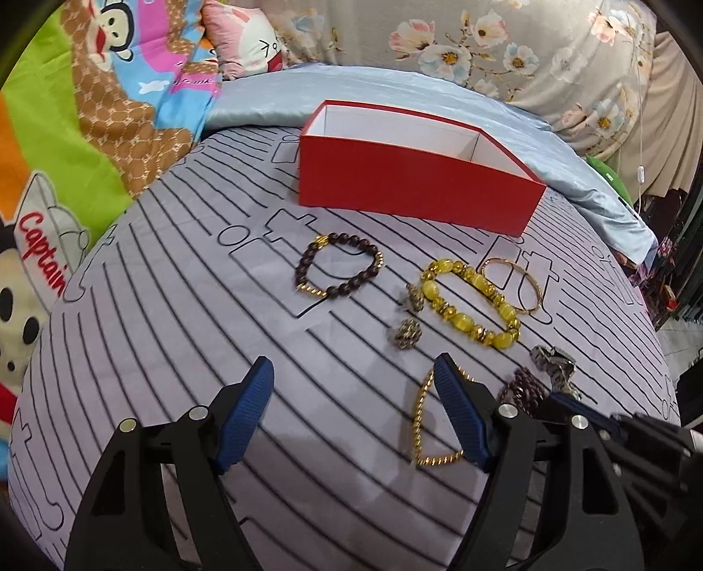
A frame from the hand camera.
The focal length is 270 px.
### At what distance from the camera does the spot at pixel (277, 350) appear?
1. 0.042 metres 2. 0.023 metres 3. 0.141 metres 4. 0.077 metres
3.

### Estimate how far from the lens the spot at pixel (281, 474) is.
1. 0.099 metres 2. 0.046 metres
1.

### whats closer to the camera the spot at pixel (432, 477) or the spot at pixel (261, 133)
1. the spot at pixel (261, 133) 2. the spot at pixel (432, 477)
2.

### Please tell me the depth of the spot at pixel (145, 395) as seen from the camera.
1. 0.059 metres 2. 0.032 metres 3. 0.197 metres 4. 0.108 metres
4.

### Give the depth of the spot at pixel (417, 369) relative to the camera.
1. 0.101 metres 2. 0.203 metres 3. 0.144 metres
3.

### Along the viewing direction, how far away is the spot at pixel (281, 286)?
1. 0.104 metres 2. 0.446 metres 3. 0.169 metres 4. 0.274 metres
3.

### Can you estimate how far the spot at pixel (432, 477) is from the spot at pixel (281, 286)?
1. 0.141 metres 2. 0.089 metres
1.

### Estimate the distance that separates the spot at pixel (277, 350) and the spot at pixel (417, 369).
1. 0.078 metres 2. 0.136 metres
1.

